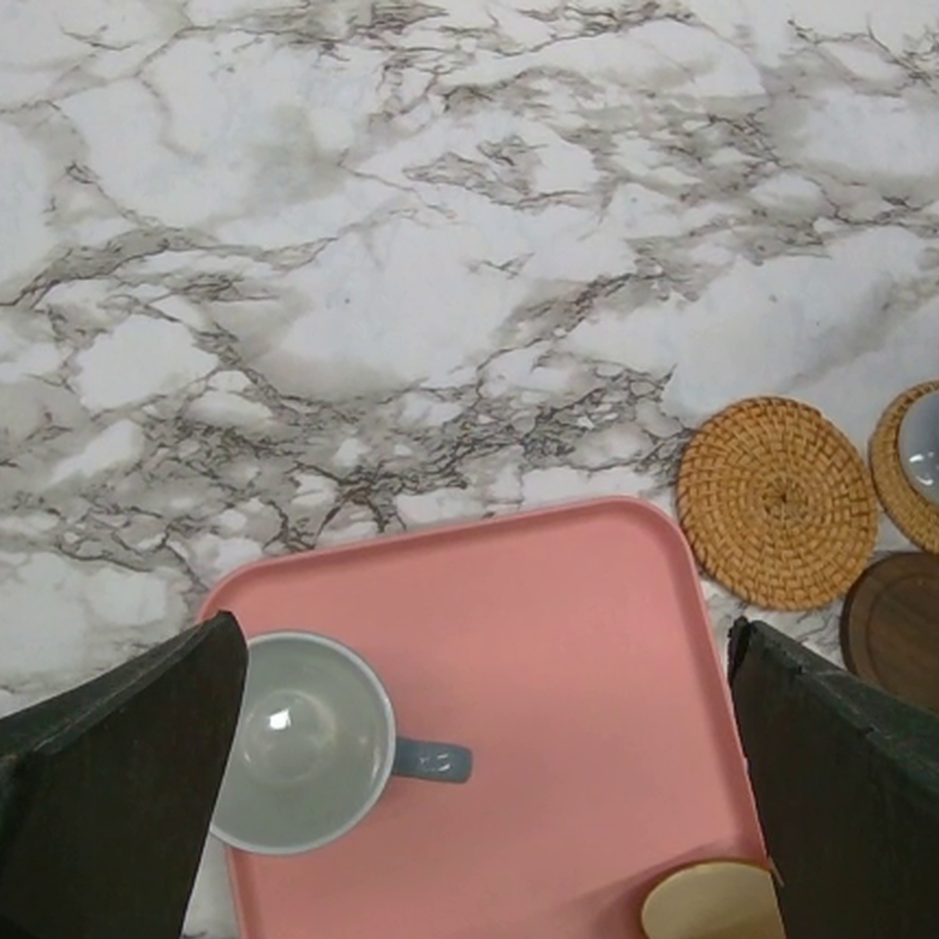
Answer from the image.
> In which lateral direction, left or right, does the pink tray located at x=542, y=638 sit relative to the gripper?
I'd say right.
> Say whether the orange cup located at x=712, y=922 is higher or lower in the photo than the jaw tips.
In the photo, the orange cup located at x=712, y=922 appears lower than the jaw tips.
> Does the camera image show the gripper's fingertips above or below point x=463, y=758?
In the camera image, the gripper's fingertips are above point x=463, y=758.
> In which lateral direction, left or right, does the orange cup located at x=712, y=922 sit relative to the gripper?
I'd say right.
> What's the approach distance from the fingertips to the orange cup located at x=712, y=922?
It's 0.018 metres.
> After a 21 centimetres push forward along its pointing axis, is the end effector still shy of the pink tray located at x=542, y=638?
No
